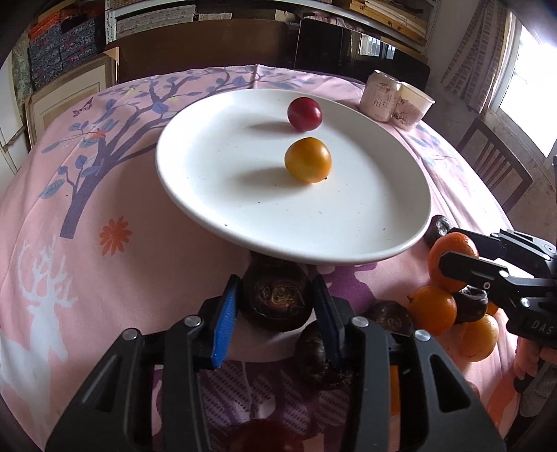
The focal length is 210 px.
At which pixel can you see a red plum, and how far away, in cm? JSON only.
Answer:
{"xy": [304, 114], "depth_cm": 20.8}

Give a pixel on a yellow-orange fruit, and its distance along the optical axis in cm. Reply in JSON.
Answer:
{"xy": [308, 159], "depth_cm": 15.6}

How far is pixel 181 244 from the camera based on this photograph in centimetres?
13.8

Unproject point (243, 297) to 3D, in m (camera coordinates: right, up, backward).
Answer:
(-0.017, -0.036, -0.109)

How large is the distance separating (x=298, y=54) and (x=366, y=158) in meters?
0.931

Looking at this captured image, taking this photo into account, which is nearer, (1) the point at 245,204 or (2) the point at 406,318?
(2) the point at 406,318

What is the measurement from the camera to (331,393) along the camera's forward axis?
96 mm

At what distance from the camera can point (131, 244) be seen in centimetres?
13.0

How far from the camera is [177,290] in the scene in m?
0.119

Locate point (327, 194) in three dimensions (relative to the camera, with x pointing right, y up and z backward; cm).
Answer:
(4.4, 2.9, -17.4)

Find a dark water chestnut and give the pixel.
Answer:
(276,298)

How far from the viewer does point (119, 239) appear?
0.130 meters

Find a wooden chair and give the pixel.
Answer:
(494, 167)

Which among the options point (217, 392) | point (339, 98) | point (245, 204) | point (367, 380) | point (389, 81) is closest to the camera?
point (367, 380)

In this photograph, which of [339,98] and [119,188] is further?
[339,98]

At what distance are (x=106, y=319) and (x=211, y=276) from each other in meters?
0.081

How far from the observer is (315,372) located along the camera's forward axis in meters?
0.089

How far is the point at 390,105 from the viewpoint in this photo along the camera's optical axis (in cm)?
29.4

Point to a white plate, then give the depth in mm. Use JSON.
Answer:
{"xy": [243, 215], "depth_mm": 146}

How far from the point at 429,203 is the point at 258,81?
357 millimetres

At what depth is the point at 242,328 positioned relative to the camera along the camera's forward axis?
0.114 m

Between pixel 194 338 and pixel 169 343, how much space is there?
0.033 ft
